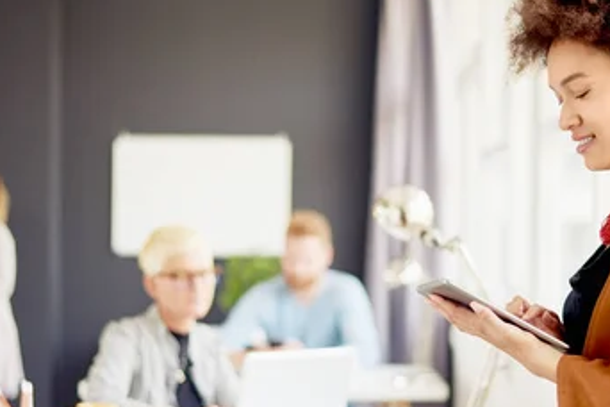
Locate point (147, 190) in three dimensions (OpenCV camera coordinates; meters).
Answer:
(-0.84, -0.07, 6.84)

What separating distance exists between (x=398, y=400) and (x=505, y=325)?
280cm

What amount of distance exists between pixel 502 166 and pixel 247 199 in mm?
2287

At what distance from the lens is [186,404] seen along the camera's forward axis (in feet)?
10.9

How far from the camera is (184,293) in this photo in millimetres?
3310

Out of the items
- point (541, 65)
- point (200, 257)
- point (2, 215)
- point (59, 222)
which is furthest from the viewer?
point (59, 222)

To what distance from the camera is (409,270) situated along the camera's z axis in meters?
3.15

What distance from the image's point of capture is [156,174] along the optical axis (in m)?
6.86

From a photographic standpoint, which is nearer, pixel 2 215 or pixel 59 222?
pixel 2 215

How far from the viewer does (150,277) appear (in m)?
3.36

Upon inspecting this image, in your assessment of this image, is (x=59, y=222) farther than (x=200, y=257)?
Yes

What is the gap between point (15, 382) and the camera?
5.55m

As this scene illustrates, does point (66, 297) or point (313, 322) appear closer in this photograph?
point (313, 322)

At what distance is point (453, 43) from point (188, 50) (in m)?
1.90

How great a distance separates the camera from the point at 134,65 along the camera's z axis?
6883 mm

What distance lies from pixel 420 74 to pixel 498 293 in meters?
1.34

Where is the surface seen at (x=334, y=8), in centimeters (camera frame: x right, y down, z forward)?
(16, -105, 691)

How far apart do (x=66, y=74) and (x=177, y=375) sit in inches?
152

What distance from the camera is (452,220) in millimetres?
5222

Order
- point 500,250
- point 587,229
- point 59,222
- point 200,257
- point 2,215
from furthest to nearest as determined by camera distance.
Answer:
point 59,222
point 2,215
point 500,250
point 587,229
point 200,257

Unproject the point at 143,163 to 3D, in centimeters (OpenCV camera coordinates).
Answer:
(-86, -21, 685)

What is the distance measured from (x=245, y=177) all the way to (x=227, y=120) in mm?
323

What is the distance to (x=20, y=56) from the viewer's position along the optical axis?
6487 mm
